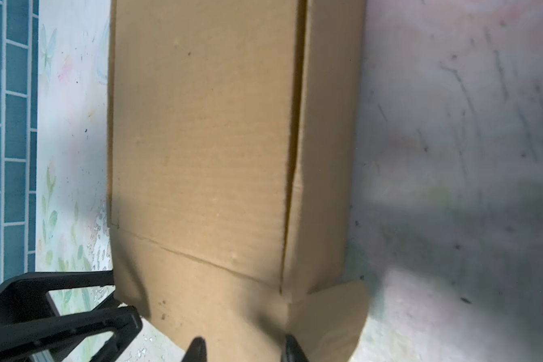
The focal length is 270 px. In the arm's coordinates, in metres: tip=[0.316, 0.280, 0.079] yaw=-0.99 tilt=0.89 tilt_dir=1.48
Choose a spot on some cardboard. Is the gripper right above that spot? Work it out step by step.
Cardboard: pixel (237, 39)
Where the gripper would land: (260, 338)
Gap right in the picture ≈ -0.005 m
Gap up in the picture ≈ 0.109 m
Picture right, in the arm's axes = (cos(yaw), sin(yaw)) = (cos(-0.99), sin(-0.99)) = (0.549, -0.836)
Picture up, in the arm's axes = (-sin(yaw), cos(yaw)) = (0.836, 0.549)
Move = gap right × picture right + gap up × picture up = -0.005 × (0.549, -0.836) + 0.109 × (0.836, 0.549) = (0.088, 0.064) m
Target = tip + move = (0.316, 0.280) + (0.088, 0.064) = (0.404, 0.344) m
Distance to move = √(0.088² + 0.064²) = 0.109 m
Lined up (within 0.02 m)? 0.109 ≥ 0.02, so no
